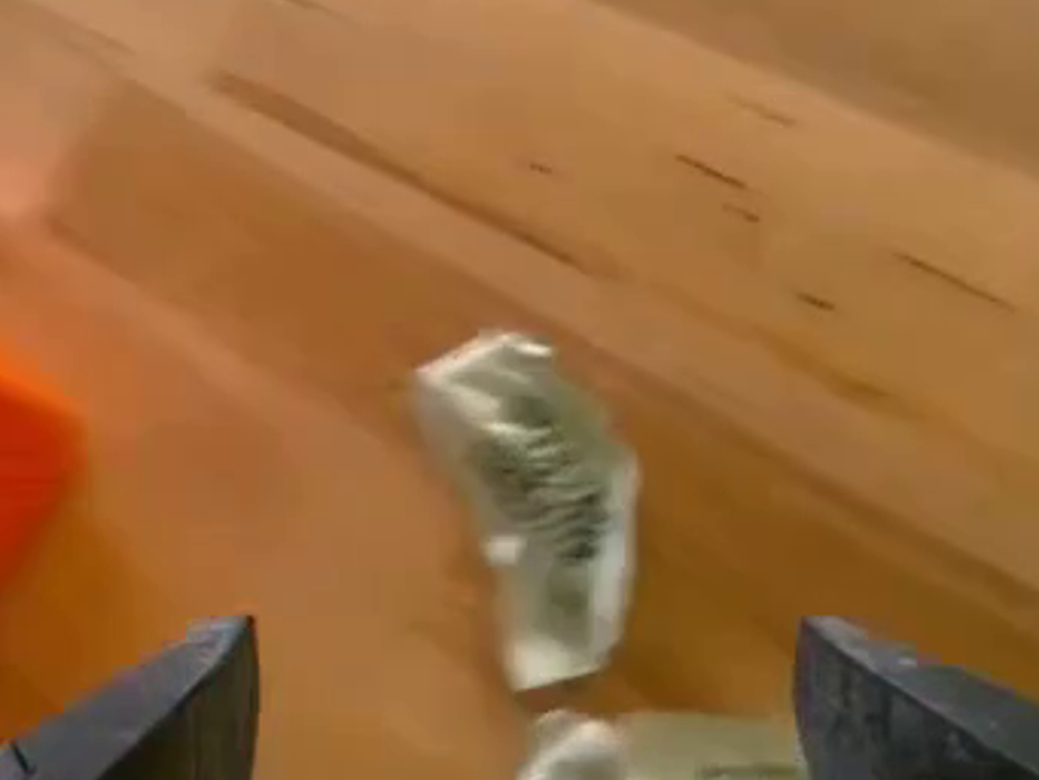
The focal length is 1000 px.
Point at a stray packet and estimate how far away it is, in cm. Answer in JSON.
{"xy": [540, 464], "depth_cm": 17.6}
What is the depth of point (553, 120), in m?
0.18
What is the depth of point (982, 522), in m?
0.16
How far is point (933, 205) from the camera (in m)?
0.16
